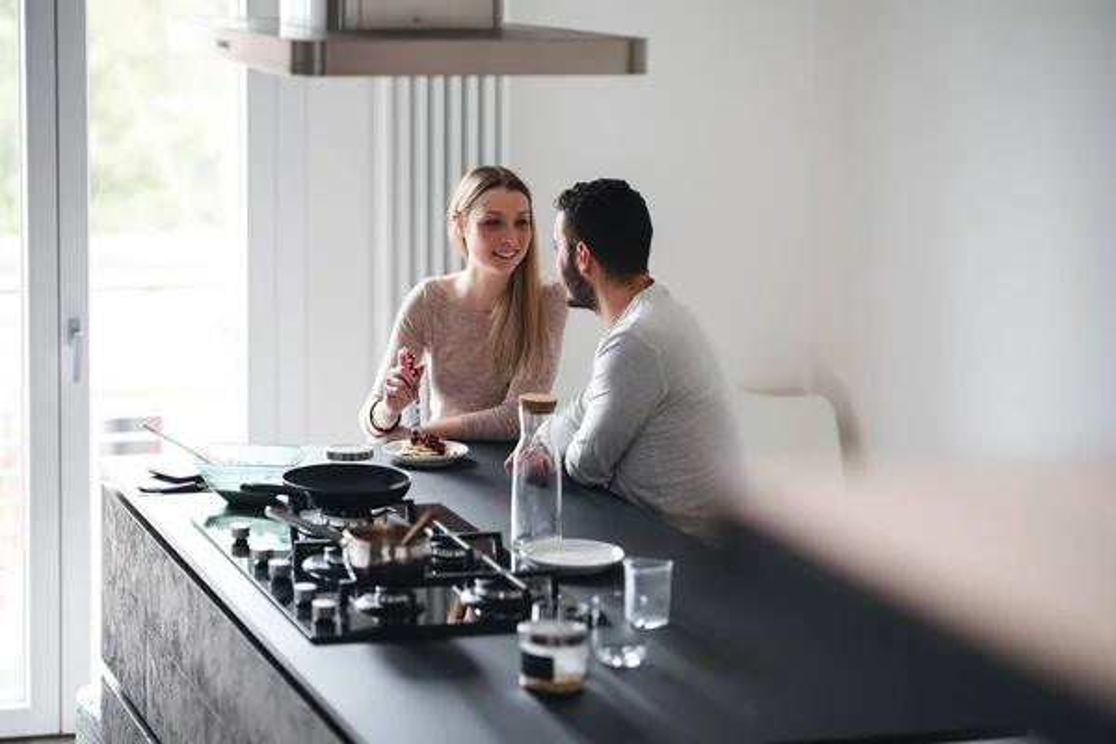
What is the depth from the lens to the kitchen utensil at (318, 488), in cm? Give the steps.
Edge pixels: (241, 486), (410, 486)
Real size across the line of sight ≈ 31.0 cm
Size in the image = 410 - 241 = 169 px
Focal length ≈ 1810 px
Depth = focal length * real size / size in the image = 1810 * 31.0 / 169 = 332.0 cm
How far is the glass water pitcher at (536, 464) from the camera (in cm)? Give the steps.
Edge pixels: (536, 394), (536, 539)
Real size across the line of sight ≈ 25.0 cm
Size in the image = 539 - 394 = 145 px
Depth = focal length * real size / size in the image = 1810 * 25.0 / 145 = 312.1 cm
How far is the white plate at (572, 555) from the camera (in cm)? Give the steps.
Edge pixels: (518, 550), (624, 558)
Real size across the line of sight ≈ 17.2 cm
Size in the image = sqrt((624 - 518)^2 + (558 - 550)^2) = 106 px
Depth = focal length * real size / size in the image = 1810 * 17.2 / 106 = 293.7 cm
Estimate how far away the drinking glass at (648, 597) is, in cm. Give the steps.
Edge pixels: (648, 558), (648, 629)
Real size across the line of sight ≈ 10.4 cm
Size in the image = 629 - 558 = 71 px
Depth = focal length * real size / size in the image = 1810 * 10.4 / 71 = 265.1 cm
